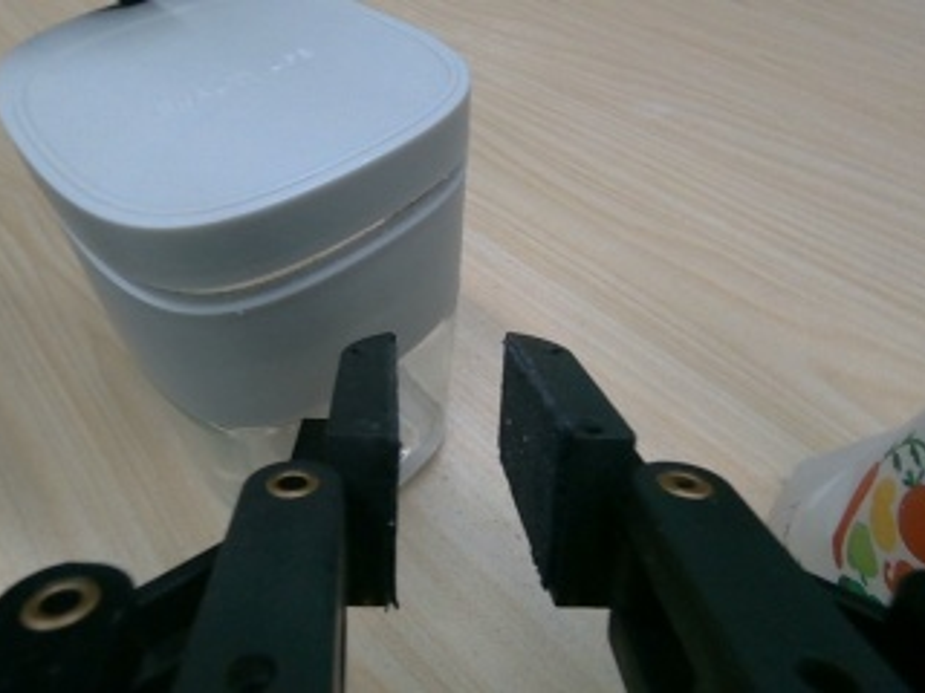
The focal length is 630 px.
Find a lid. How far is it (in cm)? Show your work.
Position in the image: (232, 128)
Opposite edges: (18, 145), (463, 145)
Size in the image = 463 - 18 = 445 px
True size ≈ 7.6 cm
Distance = focal length × true size / size in the image = 630 × 7.6 / 445 = 10.8 cm
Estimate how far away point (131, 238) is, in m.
0.093
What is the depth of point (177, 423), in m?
0.203
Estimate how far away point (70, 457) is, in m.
0.196
